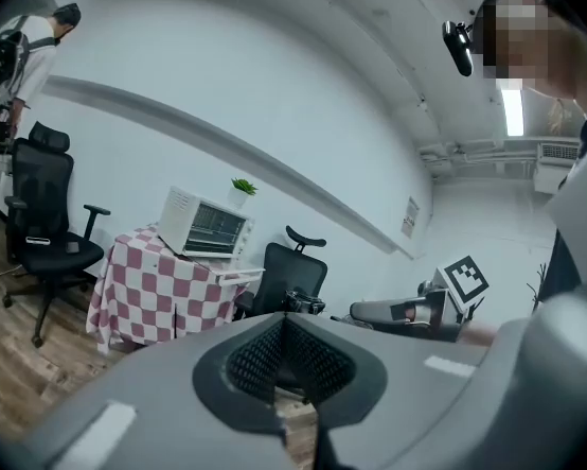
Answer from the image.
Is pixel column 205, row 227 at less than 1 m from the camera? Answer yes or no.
Yes
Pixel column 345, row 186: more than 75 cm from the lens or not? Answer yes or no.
Yes
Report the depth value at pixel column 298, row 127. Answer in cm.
Its depth is about 114.1 cm.
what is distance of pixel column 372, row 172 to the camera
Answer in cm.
Depth: 157.4 cm.
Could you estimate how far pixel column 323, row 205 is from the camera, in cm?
152.3 cm from the camera.
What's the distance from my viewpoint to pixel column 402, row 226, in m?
Depth: 1.989 m.
